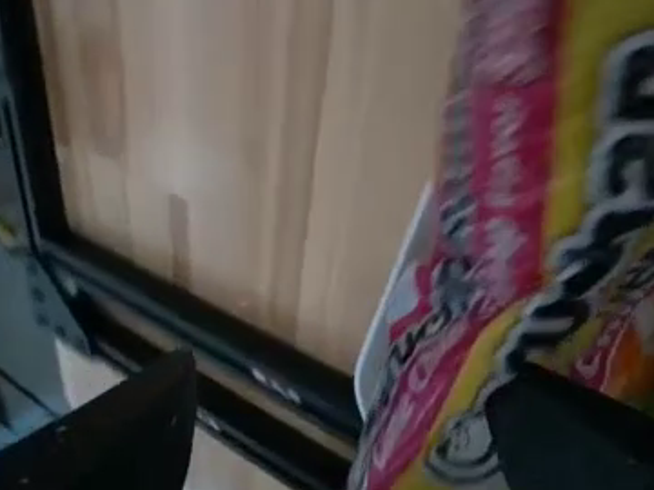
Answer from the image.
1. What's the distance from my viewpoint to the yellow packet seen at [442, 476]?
About 4.3 in
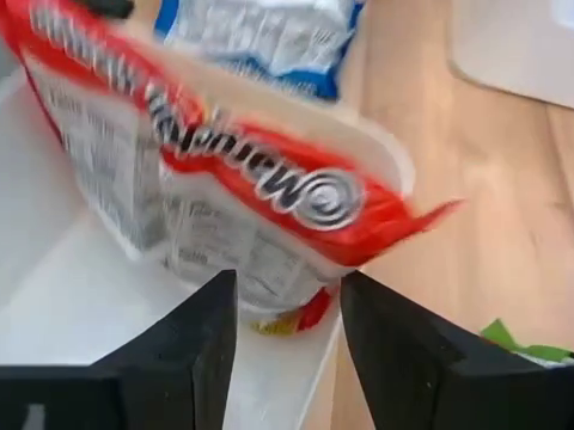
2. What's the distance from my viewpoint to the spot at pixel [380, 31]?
About 12.4 in
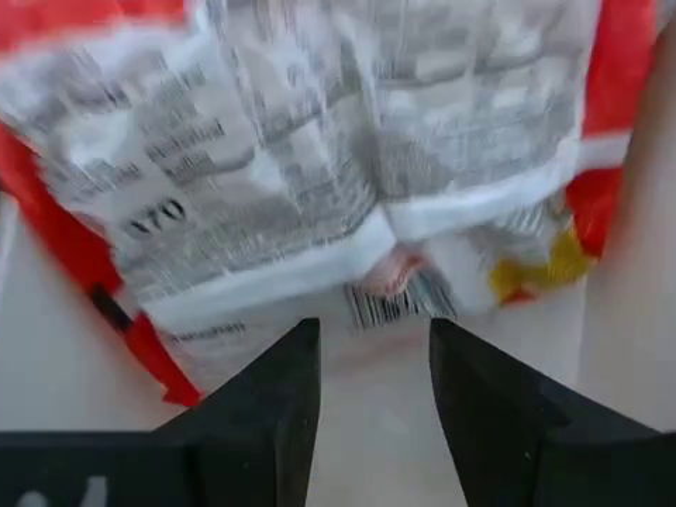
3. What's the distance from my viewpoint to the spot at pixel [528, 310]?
About 5.2 in
